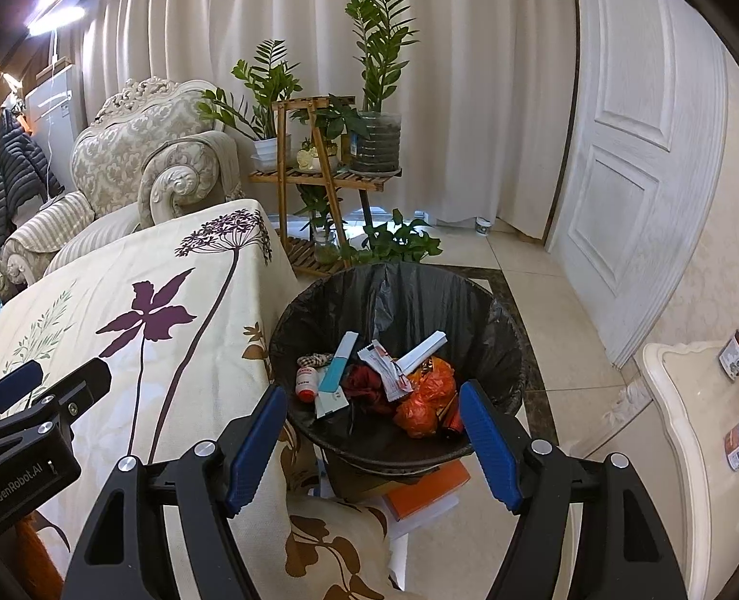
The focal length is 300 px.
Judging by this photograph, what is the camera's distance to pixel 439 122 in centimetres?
127.0

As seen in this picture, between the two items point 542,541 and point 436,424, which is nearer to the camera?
point 542,541

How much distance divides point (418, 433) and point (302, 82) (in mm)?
1572

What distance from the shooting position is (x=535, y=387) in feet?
2.772

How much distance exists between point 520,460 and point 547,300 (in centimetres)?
137.0

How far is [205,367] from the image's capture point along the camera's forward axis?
0.575 ft

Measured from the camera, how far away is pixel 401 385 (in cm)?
30.7

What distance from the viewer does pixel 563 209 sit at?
1.315 m

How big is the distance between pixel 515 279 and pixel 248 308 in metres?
1.362

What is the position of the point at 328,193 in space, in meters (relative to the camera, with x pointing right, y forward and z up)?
(-0.137, 0.940, 0.359)

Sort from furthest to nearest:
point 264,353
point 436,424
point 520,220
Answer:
1. point 520,220
2. point 436,424
3. point 264,353

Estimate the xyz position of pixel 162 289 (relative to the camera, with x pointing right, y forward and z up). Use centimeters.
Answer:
(-21.1, 24.7, 1.3)

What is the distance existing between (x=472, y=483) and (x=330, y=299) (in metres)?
0.608

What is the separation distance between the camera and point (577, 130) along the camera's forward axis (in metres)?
1.057

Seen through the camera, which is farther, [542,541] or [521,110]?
[521,110]

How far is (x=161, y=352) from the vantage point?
0.603 feet

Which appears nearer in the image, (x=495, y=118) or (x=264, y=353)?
(x=264, y=353)

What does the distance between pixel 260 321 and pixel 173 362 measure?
0.077m

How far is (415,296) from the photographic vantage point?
1.255ft

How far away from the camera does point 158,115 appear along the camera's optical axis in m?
1.041

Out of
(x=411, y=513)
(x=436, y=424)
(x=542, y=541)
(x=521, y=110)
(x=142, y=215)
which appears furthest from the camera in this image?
(x=521, y=110)

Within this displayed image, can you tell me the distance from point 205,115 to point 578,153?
5.619 ft

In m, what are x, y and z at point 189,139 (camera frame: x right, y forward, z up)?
(-0.610, 0.761, 0.555)
